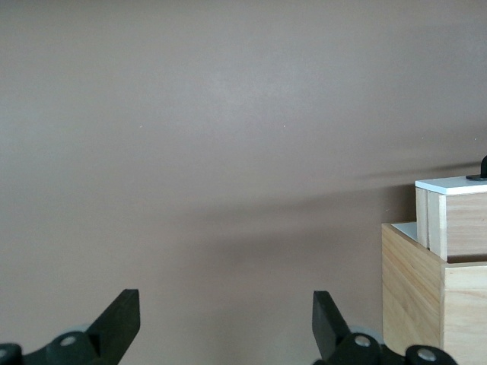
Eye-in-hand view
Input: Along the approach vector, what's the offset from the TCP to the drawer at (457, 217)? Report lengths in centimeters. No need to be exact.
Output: The drawer at (457, 217) is 22 centimeters ahead.
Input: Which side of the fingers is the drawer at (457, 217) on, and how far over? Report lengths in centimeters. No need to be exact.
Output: 29 centimeters to the right or so.
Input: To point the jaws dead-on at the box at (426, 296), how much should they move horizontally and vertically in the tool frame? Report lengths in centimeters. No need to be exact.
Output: You'd move 27 centimeters to the right and 12 centimeters down.
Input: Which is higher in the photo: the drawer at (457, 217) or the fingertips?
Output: The drawer at (457, 217) is higher in the photo.
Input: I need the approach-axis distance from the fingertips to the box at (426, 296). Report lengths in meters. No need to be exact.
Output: Approximately 0.24 meters.
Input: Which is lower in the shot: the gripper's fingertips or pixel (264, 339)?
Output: In the shot, pixel (264, 339) appears lower than the gripper's fingertips.
